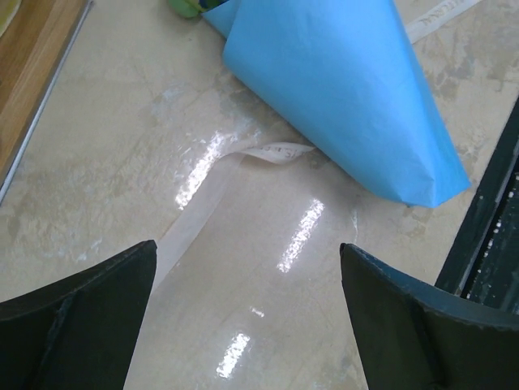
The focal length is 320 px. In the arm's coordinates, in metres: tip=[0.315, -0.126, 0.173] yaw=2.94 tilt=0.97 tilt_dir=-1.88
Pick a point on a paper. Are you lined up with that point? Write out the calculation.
Paper: pixel (334, 64)
Going straight down, the gripper lands at: (229, 242)
Offset right in the image ≈ 0.069 m
Offset up in the image ≈ 0.130 m
Image right, in the arm's axes = (cos(yaw), sin(yaw)) = (cos(2.94), sin(2.94)) = (-0.980, 0.200)
Image up, in the arm's axes = (-sin(yaw), cos(yaw)) = (-0.200, -0.980)
Move = offset right · image right + offset up · image up = 0.069 · (-0.980, 0.200) + 0.130 · (-0.200, -0.980) = (-0.094, -0.114) m
New position = tip + move = (0.315, -0.126) + (-0.094, -0.114) = (0.221, -0.240) m
Distance to move = √((-0.094)² + (-0.114)²) = 0.148 m
Lined up (within 0.02 m)? 0.148 ≥ 0.02, so no
